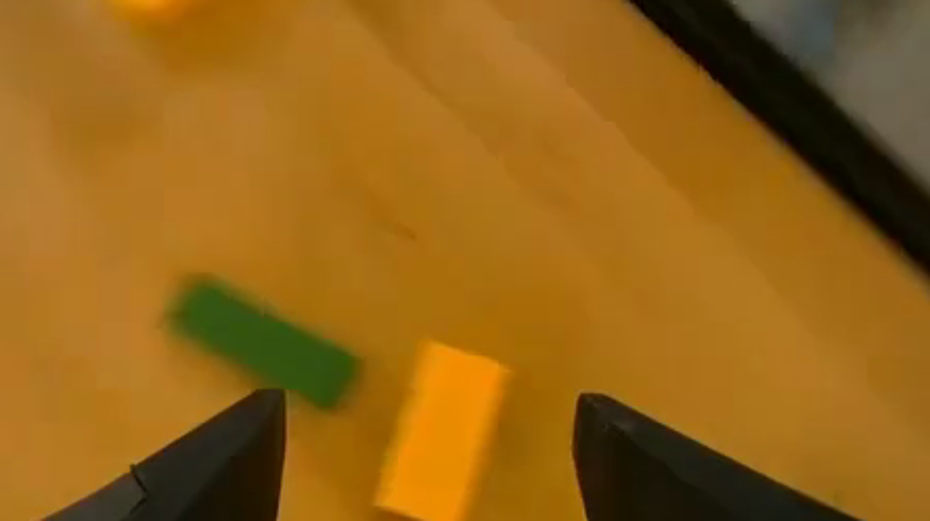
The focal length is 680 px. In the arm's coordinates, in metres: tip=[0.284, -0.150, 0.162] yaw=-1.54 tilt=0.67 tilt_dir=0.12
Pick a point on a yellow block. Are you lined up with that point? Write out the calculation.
Yellow block: at (440, 434)
Spot straight below the gripper: (427, 479)
Gap right in the image ≈ 0.006 m
Gap up in the image ≈ 0.017 m
Image right, in the arm's axes = (cos(yaw), sin(yaw)) = (cos(-1.54), sin(-1.54)) = (0.031, -1.000)
Image up, in the arm's axes = (-sin(yaw), cos(yaw)) = (1.000, 0.031)
Move = gap right · image right + gap up · image up = 0.006 · (0.031, -1.000) + 0.017 · (1.000, 0.031) = (0.017, -0.005) m
Goal = tip + move = (0.284, -0.150) + (0.017, -0.005) = (0.301, -0.155) m
Distance to move = √(0.017² + (-0.005)²) = 0.018 m
Lined up (within 0.02 m)? 0.018 < 0.02, so yes
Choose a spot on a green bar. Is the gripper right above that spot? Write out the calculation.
Green bar: at (260, 342)
Spot straight below the gripper: (427, 479)
Gap right in the image ≈ -0.068 m
Gap up in the image ≈ 0.058 m
Image right, in the arm's axes = (cos(yaw), sin(yaw)) = (cos(-1.54), sin(-1.54)) = (0.031, -1.000)
Image up, in the arm's axes = (-sin(yaw), cos(yaw)) = (1.000, 0.031)
Move = gap right · image right + gap up · image up = -0.068 · (0.031, -1.000) + 0.058 · (1.000, 0.031) = (0.056, 0.070) m
Goal = tip + move = (0.284, -0.150) + (0.056, 0.070) = (0.340, -0.080) m
Distance to move = √(0.056² + 0.070²) = 0.090 m
Lined up (within 0.02 m)? 0.090 ≥ 0.02, so no
